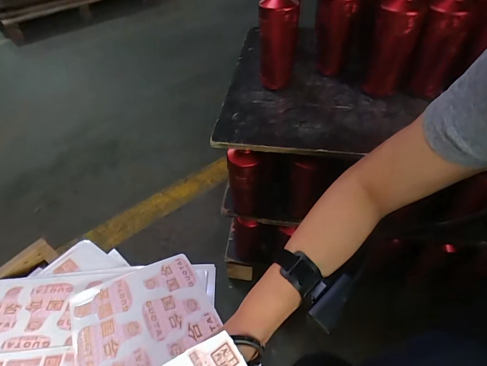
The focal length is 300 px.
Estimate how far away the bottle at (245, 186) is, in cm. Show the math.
Edges: (243, 150), (240, 215)
Physical size ≈ 14.9 cm
Size in the image = √((243 - 240)² + (215 - 150)²) = 65 px
Depth = focal length · physical size / size in the image = 300 · 14.9 / 65 = 68.8 cm
